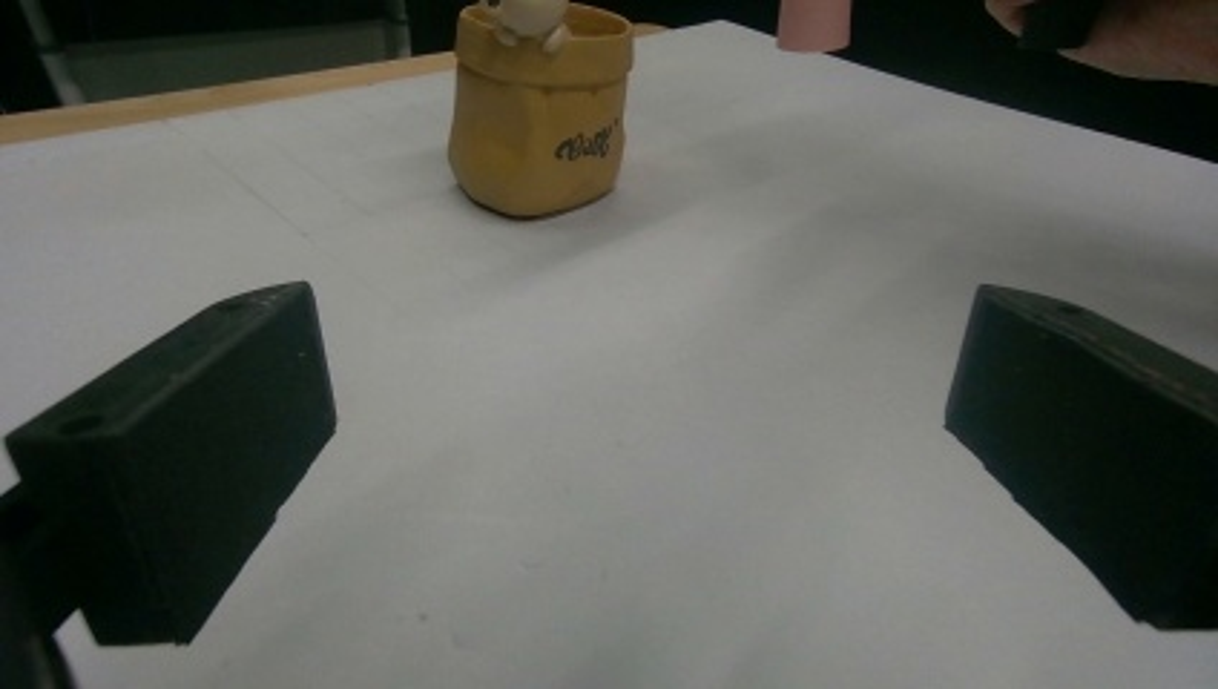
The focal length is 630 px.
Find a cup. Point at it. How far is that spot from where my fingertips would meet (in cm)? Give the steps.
Where the fingertips would meet: at (637, 318), depth ≈ 10.8 cm
Cup: at (538, 122), depth ≈ 26.1 cm
Forward = object depth - fingertip depth = 26.1 - 10.8 = 15.3 cm
Right of the fingertips ≈ -3.4 cm
Down from the fingertips ≈ -8.9 cm
Straight-line distance = sqrt(forward^2 + right^2 + down^2) = sqrt(15.3^2 + (-3.4)^2 + (-8.9)^2) = 18.0 cm
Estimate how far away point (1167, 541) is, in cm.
6.1
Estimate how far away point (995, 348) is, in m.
0.078
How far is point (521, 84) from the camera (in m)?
0.252
